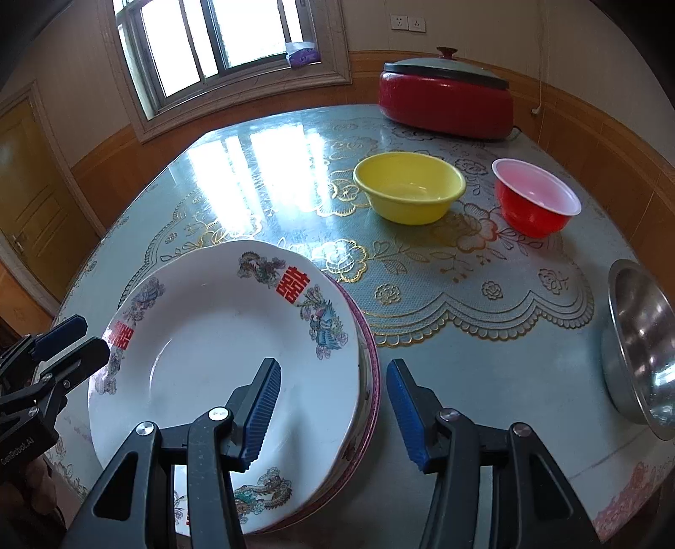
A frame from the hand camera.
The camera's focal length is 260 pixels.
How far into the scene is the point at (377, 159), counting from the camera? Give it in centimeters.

approximately 27.3 centimeters

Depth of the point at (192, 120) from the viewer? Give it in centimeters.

approximately 111.3 centimeters

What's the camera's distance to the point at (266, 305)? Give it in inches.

approximately 6.8 inches

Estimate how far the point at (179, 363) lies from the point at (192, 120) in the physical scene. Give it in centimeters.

approximately 160.6 centimeters

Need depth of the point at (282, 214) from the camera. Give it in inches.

approximately 11.6 inches

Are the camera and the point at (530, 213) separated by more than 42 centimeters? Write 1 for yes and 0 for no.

0

